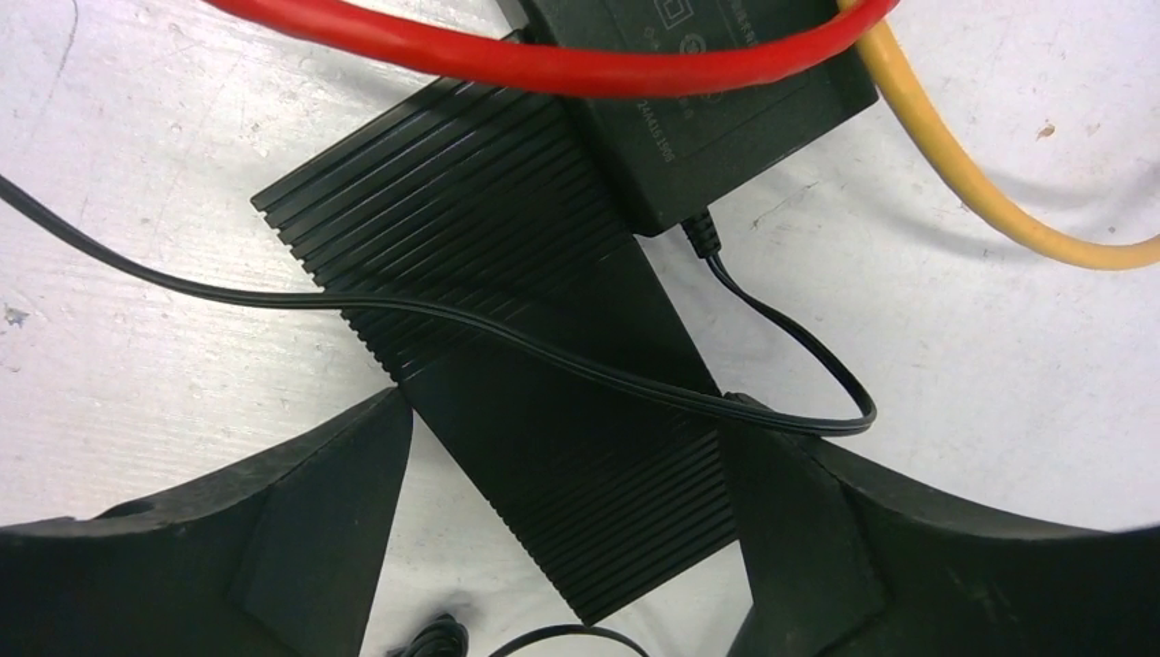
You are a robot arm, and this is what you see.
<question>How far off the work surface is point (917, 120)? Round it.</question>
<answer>5 centimeters</answer>
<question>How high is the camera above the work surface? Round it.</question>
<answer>16 centimeters</answer>
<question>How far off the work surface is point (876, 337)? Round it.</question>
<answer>0 centimeters</answer>
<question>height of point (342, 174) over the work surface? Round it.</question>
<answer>3 centimeters</answer>
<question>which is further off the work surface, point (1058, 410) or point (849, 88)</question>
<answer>Point (849, 88)</answer>
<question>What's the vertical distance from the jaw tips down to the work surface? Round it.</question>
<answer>2 centimeters</answer>
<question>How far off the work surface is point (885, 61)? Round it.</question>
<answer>5 centimeters</answer>
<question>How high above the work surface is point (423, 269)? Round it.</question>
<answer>3 centimeters</answer>
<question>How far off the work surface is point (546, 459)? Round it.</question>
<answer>2 centimeters</answer>
